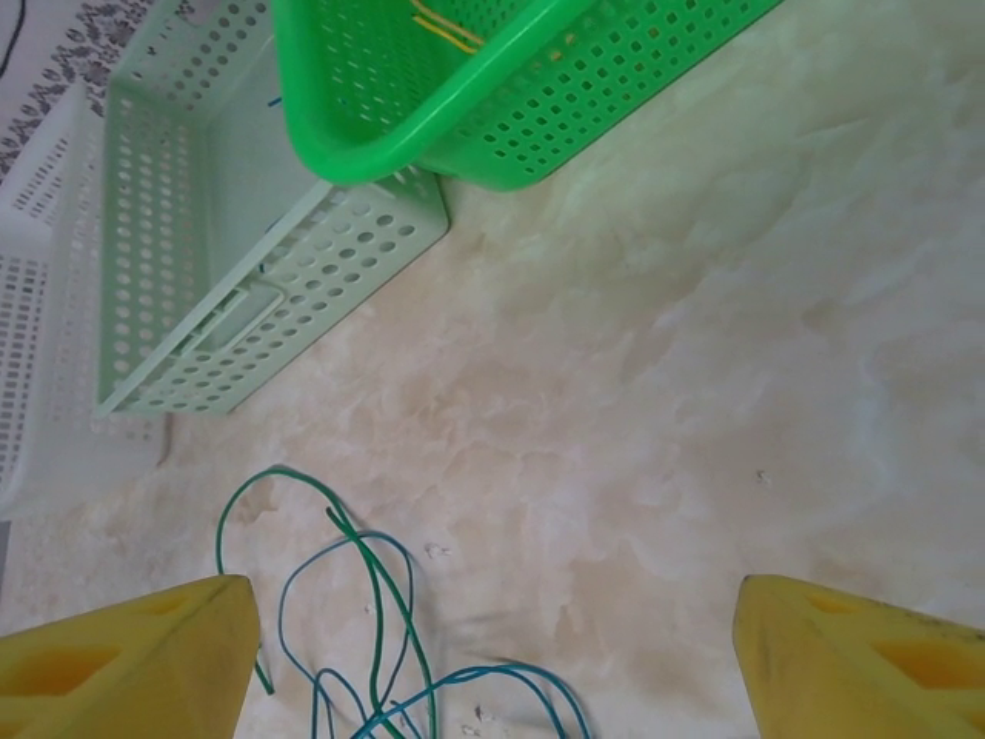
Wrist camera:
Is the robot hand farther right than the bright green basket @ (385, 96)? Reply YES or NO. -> YES
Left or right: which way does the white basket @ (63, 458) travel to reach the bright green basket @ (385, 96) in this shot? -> right
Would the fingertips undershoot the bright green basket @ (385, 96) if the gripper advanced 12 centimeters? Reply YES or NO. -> YES
